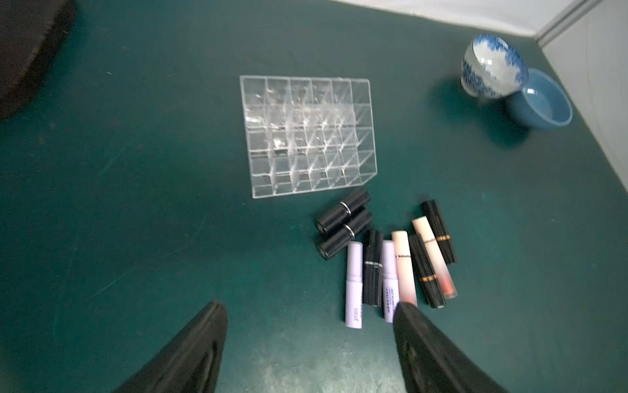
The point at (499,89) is forty-six millimetres above the table.
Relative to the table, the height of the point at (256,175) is zero millimetres.
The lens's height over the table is two hundred forty-eight millimetres.
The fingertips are one hundred forty-four millimetres off the table.
